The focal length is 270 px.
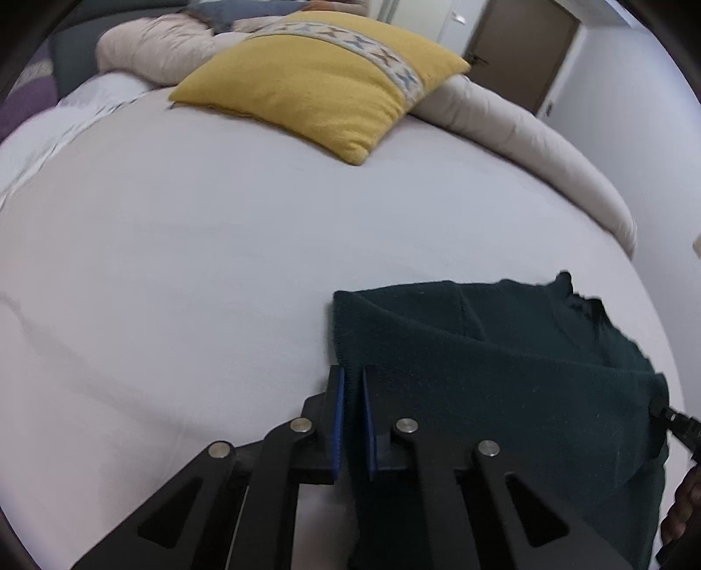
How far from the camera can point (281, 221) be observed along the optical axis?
19.7 cm

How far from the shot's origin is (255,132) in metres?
0.286

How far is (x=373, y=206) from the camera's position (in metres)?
0.237

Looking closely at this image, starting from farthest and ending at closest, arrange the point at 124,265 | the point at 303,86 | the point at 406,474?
the point at 303,86, the point at 124,265, the point at 406,474

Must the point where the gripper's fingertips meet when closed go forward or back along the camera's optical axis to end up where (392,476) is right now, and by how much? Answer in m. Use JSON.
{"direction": "back", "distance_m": 0.064}

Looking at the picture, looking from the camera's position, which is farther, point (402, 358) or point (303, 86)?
point (303, 86)

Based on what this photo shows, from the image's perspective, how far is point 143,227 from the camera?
16.5cm

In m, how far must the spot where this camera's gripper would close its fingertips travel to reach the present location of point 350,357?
0.008

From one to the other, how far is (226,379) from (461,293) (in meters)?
0.155

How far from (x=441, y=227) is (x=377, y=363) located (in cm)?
17.3

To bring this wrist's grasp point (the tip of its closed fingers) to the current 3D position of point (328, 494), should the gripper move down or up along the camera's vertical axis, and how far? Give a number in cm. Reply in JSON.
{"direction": "down", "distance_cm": 4.9}

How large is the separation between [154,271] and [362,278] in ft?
0.477

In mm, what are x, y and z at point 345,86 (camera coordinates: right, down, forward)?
(-6, -287, 275)

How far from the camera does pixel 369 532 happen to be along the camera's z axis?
0.084 meters

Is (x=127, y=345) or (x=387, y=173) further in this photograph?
(x=387, y=173)

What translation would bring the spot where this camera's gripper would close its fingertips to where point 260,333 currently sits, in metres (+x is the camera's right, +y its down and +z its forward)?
(-0.048, -0.018, 0.012)

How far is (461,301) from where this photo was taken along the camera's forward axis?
17.1 cm

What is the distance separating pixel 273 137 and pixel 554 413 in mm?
397

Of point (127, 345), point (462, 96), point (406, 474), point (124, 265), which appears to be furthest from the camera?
point (462, 96)

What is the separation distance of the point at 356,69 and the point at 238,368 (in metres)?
0.397

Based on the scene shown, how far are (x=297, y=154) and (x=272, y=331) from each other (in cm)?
21.9

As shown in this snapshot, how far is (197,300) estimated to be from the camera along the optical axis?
0.143 m

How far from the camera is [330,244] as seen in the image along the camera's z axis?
19.5cm

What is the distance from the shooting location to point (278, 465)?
61mm

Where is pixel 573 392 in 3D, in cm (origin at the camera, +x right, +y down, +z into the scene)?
(17.3, 7.0, 14.6)

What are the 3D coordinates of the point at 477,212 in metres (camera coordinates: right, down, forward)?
(0.157, -0.110, 0.292)

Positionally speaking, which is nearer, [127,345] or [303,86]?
[127,345]
